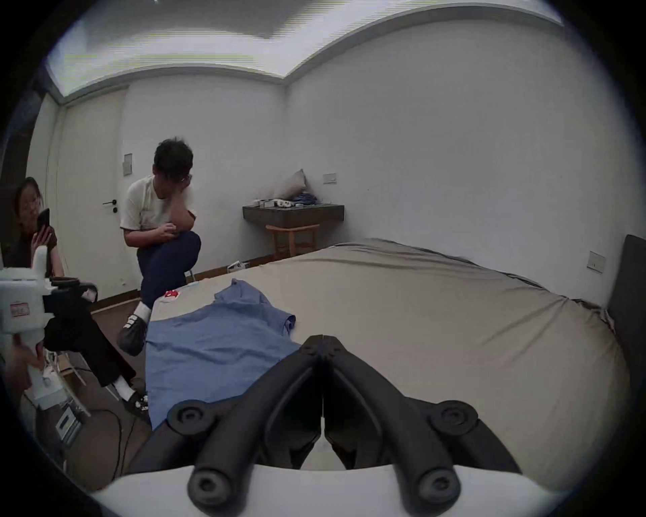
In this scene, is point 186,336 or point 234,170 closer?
point 186,336

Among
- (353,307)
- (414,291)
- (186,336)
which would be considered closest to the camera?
(186,336)

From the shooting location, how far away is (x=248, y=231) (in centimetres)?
206.7

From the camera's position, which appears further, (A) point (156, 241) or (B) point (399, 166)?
(B) point (399, 166)

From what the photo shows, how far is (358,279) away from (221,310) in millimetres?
546

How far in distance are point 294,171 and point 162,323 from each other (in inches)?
80.81

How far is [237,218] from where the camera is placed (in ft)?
6.43

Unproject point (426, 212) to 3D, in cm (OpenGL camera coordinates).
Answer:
(68.6, 31.1, -113.2)

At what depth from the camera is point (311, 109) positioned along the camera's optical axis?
1.63m

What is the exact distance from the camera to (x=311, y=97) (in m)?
1.55

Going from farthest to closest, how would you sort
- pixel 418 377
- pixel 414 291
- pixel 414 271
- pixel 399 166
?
pixel 399 166 → pixel 414 271 → pixel 414 291 → pixel 418 377

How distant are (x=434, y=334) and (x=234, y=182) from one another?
7.106 feet

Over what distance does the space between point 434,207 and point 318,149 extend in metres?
1.25

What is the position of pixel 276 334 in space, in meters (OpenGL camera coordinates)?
(-0.116, -0.190, -0.449)

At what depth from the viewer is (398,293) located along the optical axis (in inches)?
27.03

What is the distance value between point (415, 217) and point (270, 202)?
46.98 inches

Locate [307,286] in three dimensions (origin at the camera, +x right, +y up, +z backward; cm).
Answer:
(-6.3, -10.9, -74.8)

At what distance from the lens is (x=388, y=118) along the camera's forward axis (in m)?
1.11

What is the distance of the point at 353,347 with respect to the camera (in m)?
0.44

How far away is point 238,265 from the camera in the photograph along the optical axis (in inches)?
58.11

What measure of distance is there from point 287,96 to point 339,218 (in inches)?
71.53

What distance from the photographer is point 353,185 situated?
60.25 inches

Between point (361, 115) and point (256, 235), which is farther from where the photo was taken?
point (256, 235)
